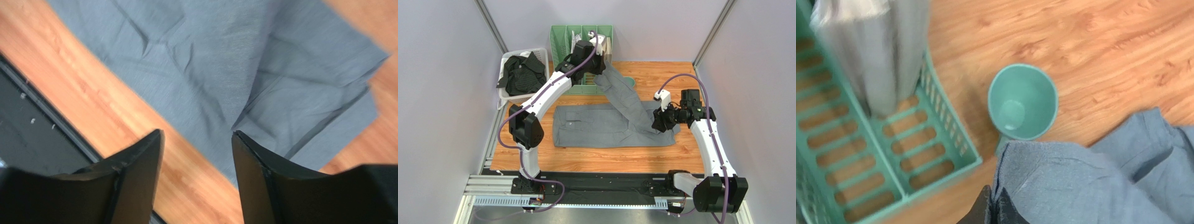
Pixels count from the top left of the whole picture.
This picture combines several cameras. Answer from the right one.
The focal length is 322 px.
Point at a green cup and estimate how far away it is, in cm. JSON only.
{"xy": [1022, 104], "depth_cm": 43.4}
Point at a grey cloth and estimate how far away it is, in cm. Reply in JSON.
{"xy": [1091, 201], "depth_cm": 41.8}
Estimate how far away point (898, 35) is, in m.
0.252
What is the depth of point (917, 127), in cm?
39.9
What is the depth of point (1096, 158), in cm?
43.3
